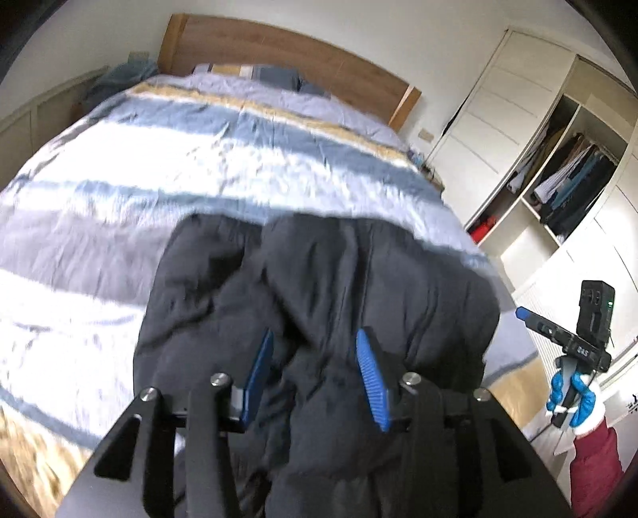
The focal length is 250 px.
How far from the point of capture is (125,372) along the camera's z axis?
0.676 ft

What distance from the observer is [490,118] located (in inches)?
52.91

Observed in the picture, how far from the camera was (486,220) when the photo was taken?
1.593m

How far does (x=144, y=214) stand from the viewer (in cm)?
36.0

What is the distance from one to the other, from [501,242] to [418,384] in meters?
2.200

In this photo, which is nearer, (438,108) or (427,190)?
(427,190)

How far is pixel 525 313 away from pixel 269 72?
1684 millimetres

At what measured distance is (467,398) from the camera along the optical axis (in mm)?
64

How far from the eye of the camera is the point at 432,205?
100.9cm

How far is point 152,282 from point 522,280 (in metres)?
2.290

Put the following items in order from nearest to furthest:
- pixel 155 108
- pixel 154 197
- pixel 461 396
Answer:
pixel 461 396, pixel 154 197, pixel 155 108

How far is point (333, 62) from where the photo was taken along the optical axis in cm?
122.2

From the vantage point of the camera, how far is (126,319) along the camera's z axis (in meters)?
0.245

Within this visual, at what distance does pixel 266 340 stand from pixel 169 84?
4.809 feet

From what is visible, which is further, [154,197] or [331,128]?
[331,128]

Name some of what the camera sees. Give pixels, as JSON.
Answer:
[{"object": "puffy black padded jacket", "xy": [319, 287]}, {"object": "wooden headboard", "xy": [278, 55]}]

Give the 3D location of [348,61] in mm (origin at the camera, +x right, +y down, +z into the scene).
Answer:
(220, -1433, 1226)

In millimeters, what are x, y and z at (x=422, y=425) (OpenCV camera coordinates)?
(29, 43, 53)
